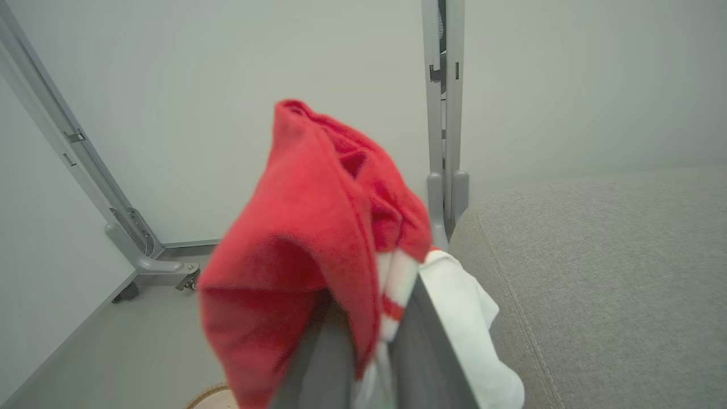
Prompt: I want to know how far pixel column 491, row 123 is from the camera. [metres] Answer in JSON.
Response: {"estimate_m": 0.666}

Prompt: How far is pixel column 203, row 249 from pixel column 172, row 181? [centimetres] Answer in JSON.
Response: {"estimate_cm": 29.2}

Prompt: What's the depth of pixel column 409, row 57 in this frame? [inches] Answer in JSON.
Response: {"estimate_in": 24.1}

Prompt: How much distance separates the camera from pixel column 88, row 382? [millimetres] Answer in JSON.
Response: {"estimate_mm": 657}

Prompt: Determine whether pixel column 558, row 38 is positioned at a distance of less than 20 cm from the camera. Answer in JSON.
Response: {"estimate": false}

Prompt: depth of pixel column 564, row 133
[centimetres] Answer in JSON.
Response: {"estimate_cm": 66.2}

